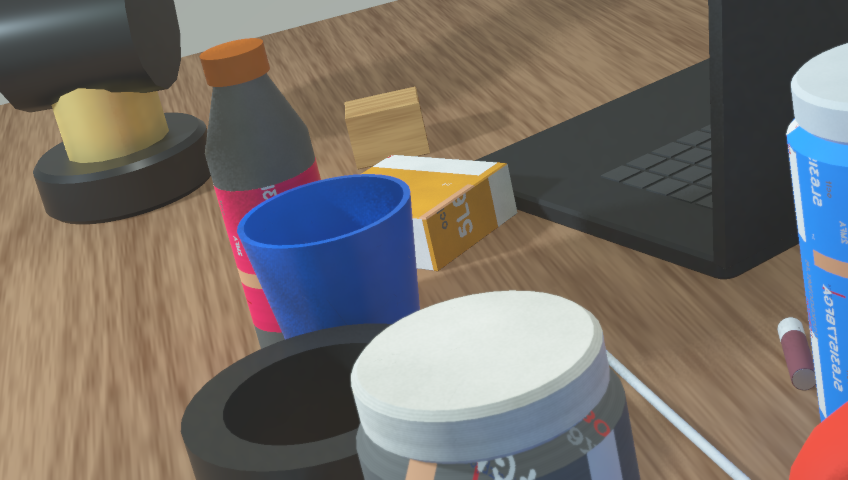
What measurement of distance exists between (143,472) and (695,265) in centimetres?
27.4

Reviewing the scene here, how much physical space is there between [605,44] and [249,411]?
57.0 centimetres

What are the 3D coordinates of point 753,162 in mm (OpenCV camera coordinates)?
(149, -35, 649)

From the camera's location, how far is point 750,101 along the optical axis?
63.3cm

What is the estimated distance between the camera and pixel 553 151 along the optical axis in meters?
0.846

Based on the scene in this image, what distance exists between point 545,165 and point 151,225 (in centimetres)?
26.0

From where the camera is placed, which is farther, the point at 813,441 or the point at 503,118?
the point at 503,118

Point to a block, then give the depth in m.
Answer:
[386, 127], 0.916 m

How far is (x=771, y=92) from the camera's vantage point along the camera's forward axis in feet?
2.095

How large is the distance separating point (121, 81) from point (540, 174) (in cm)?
28.5

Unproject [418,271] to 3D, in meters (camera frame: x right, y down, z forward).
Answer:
(-0.003, 0.017, 0.759)

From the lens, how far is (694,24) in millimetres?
1064

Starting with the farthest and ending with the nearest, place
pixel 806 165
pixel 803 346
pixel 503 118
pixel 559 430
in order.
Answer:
pixel 503 118, pixel 803 346, pixel 806 165, pixel 559 430

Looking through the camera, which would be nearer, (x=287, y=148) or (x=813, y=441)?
(x=813, y=441)

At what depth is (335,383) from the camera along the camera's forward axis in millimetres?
596

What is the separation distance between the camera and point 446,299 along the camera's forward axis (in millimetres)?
720

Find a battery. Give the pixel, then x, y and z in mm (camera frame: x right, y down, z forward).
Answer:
(797,354), at (151, 46, 578)

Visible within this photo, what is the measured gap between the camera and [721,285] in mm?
671

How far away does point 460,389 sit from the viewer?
0.344 m
